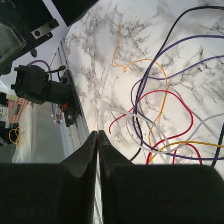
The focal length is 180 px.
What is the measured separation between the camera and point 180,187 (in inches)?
1.22

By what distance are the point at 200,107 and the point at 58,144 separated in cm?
41.7

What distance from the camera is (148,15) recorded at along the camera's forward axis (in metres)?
0.32

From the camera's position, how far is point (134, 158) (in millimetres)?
278

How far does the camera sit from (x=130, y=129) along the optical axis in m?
0.30

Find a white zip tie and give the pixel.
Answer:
(101, 106)

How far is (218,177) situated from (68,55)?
2.103 ft

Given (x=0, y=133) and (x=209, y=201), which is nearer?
(x=209, y=201)

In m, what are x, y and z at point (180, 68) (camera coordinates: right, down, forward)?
(0.090, -0.058, 0.247)

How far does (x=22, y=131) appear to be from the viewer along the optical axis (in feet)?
2.80

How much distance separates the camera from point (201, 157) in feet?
0.66

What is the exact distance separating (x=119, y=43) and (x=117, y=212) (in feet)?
1.25

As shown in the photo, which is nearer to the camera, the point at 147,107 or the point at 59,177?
the point at 59,177

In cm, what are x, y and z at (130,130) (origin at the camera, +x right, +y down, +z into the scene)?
(3.0, 3.0, 29.7)

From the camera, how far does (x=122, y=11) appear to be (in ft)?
1.29

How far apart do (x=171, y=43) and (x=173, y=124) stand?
0.390 ft

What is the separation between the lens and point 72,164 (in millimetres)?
79

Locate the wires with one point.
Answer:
[164, 101]

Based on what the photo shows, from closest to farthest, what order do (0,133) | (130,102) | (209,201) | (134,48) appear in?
(209,201) → (130,102) → (134,48) → (0,133)
